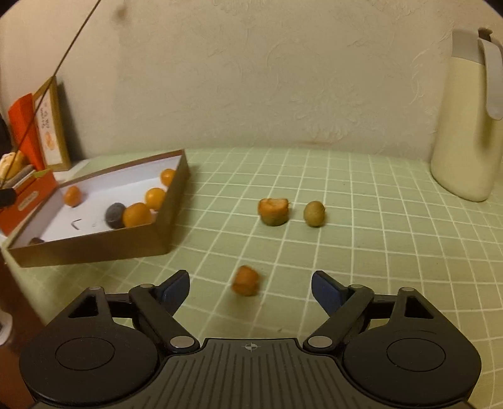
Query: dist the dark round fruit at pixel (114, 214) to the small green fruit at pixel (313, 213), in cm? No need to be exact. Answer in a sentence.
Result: distance from the dark round fruit at pixel (114, 214) to the small green fruit at pixel (313, 213) is roughly 26 centimetres
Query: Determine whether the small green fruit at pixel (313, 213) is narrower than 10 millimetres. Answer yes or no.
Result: no
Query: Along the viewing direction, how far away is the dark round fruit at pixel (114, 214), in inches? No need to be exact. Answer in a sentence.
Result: The dark round fruit at pixel (114, 214) is at a depth of 12 inches.
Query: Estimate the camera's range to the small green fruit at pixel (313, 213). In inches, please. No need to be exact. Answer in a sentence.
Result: The small green fruit at pixel (313, 213) appears at a camera distance of 10 inches.
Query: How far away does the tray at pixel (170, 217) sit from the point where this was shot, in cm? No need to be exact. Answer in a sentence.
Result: Looking through the camera, the tray at pixel (170, 217) is about 28 centimetres away.
